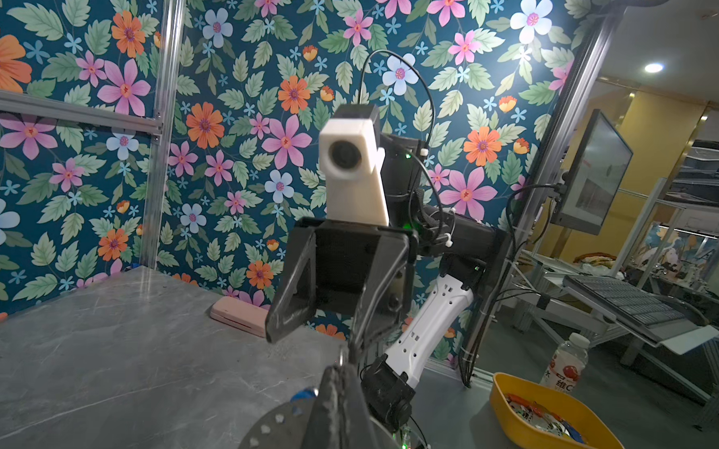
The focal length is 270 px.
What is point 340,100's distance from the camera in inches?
27.98

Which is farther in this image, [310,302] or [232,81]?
[232,81]

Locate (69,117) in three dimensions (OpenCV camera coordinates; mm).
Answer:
(-591, -205, 510)

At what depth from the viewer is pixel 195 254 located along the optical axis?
0.83 metres

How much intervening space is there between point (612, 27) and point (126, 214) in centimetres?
125.2

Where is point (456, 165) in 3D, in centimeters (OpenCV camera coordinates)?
(24.6, -14.2, 71.7)

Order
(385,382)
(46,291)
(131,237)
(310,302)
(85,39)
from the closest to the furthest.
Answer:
(310,302), (385,382), (85,39), (46,291), (131,237)

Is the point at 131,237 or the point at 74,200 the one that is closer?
the point at 74,200

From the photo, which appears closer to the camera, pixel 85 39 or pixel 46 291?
pixel 85 39

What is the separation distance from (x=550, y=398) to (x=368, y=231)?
2.658 ft

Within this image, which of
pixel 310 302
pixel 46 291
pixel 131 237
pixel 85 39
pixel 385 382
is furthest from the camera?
pixel 131 237

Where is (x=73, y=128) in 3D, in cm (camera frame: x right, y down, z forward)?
(-62.5, -19.6, 54.8)

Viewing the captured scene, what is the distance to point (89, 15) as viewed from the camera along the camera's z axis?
52.1 centimetres

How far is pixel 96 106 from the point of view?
1.899 ft

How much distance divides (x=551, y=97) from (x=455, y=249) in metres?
0.50

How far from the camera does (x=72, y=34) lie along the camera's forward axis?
502mm

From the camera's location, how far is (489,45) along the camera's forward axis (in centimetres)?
66.0

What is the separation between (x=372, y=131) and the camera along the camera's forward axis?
0.18 meters

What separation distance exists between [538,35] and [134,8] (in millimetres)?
941

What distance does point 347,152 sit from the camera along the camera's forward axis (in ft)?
0.60

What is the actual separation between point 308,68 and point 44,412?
803 mm

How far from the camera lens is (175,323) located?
0.62 metres

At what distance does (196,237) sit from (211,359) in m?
0.40
